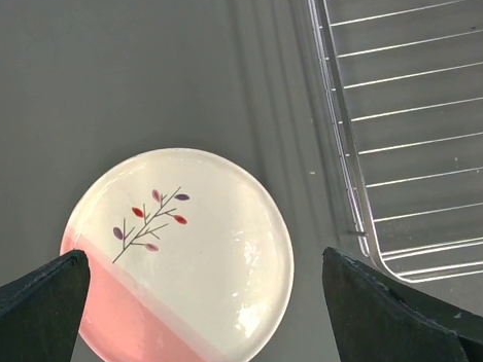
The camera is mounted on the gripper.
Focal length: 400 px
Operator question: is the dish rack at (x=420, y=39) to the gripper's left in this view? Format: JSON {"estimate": false}
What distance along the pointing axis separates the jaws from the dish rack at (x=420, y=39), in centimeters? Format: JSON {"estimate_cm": 28.3}
